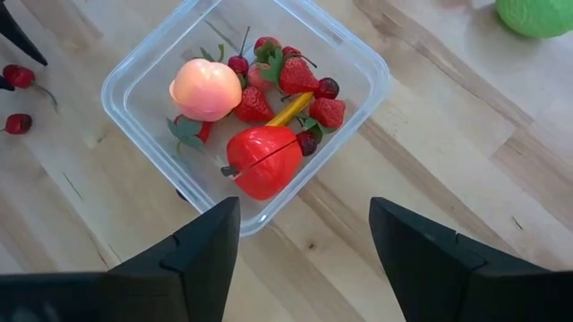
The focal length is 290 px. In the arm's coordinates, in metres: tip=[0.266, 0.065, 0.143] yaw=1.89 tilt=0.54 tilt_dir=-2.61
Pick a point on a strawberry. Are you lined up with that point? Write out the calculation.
Strawberry: pixel (253, 111)
Going straight down, the gripper lands at: (319, 209)
Offset right in the picture ≈ -0.055 m
Offset up in the picture ≈ 0.085 m
Picture right, in the arm's axes = (cos(yaw), sin(yaw)) = (cos(1.89), sin(1.89)) = (-0.314, 0.949)
Picture up, in the arm's axes = (-sin(yaw), cos(yaw)) = (-0.949, -0.314)
Move = offset right × picture right + offset up × picture up = -0.055 × (-0.314, 0.949) + 0.085 × (-0.949, -0.314) = (-0.063, -0.079) m
Target = tip + move = (0.266, 0.065) + (-0.063, -0.079) = (0.203, -0.014) m
Length of the move = √((-0.063)² + (-0.079)²) = 0.101 m
Lined up (within 0.02 m)? 0.101 ≥ 0.02, so no
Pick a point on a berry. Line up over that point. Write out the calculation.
Berry: pixel (329, 88)
Going straight down, the gripper lands at: (319, 209)
Offset right in the picture ≈ 0.010 m
Offset up in the picture ≈ 0.105 m
Picture right, in the arm's axes = (cos(yaw), sin(yaw)) = (cos(1.89), sin(1.89)) = (-0.314, 0.949)
Picture up, in the arm's axes = (-sin(yaw), cos(yaw)) = (-0.949, -0.314)
Move = offset right × picture right + offset up × picture up = 0.010 × (-0.314, 0.949) + 0.105 × (-0.949, -0.314) = (-0.103, -0.023) m
Target = tip + move = (0.266, 0.065) + (-0.103, -0.023) = (0.163, 0.042) m
Length of the move = √((-0.103)² + (-0.023)²) = 0.106 m
Already lined up (within 0.02 m)? 0.106 ≥ 0.02, so no
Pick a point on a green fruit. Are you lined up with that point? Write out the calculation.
Green fruit: pixel (540, 18)
Going straight down, the gripper lands at: (319, 209)
Offset right in the picture ≈ 0.191 m
Offset up in the picture ≈ 0.161 m
Picture right, in the arm's axes = (cos(yaw), sin(yaw)) = (cos(1.89), sin(1.89)) = (-0.314, 0.949)
Picture up, in the arm's axes = (-sin(yaw), cos(yaw)) = (-0.949, -0.314)
Move = offset right × picture right + offset up × picture up = 0.191 × (-0.314, 0.949) + 0.161 × (-0.949, -0.314) = (-0.213, 0.131) m
Target = tip + move = (0.266, 0.065) + (-0.213, 0.131) = (0.053, 0.196) m
Length of the move = √((-0.213)² + 0.131²) = 0.250 m
Lined up (within 0.02 m)? 0.250 ≥ 0.02, so no
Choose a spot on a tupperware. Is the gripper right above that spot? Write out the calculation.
Tupperware: pixel (164, 53)
Going straight down, the gripper lands at: (319, 209)
Offset right in the picture ≈ -0.125 m
Offset up in the picture ≈ 0.129 m
Picture right, in the arm's axes = (cos(yaw), sin(yaw)) = (cos(1.89), sin(1.89)) = (-0.314, 0.949)
Picture up, in the arm's axes = (-sin(yaw), cos(yaw)) = (-0.949, -0.314)
Move = offset right × picture right + offset up × picture up = -0.125 × (-0.314, 0.949) + 0.129 × (-0.949, -0.314) = (-0.083, -0.159) m
Target = tip + move = (0.266, 0.065) + (-0.083, -0.159) = (0.183, -0.094) m
Length of the move = √((-0.083)² + (-0.159)²) = 0.179 m
Lined up (within 0.02 m)? 0.179 ≥ 0.02, so no
